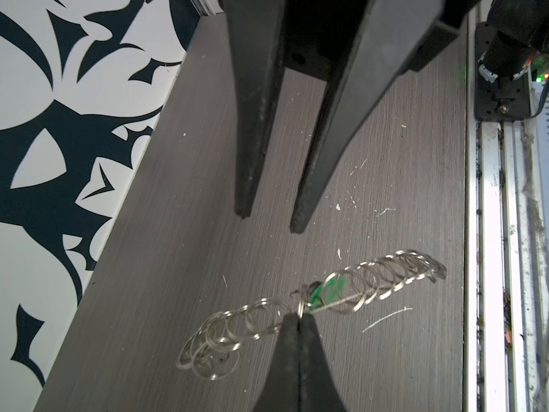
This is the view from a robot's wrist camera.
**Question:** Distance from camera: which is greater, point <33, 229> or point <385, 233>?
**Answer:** Point <33, 229>.

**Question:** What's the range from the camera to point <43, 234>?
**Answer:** 51cm.

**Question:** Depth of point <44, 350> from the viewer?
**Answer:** 54cm.

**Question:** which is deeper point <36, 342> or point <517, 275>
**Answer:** Point <36, 342>.

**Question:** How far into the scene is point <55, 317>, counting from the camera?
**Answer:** 55cm.

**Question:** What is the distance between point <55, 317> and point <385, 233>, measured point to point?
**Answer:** 69cm.

